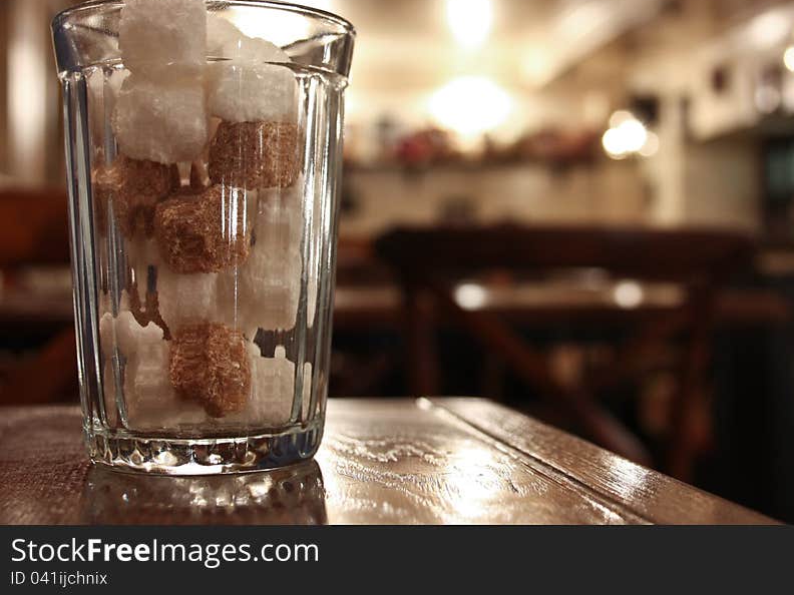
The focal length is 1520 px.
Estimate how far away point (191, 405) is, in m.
0.348
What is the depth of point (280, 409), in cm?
36.1
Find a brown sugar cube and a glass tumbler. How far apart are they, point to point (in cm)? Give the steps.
Brown sugar cube: pixel (211, 367), depth ≈ 34.4 cm
Glass tumbler: pixel (201, 226), depth ≈ 34.3 cm
Offset across the image ≈ 3.2 cm
Depth offset = 34.4 − 34.3 = 0.1 cm
Distance = √(offset across the image² + depth offset²) = √(3.2² + 0.1²) = 3.2 cm
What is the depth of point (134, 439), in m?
0.352
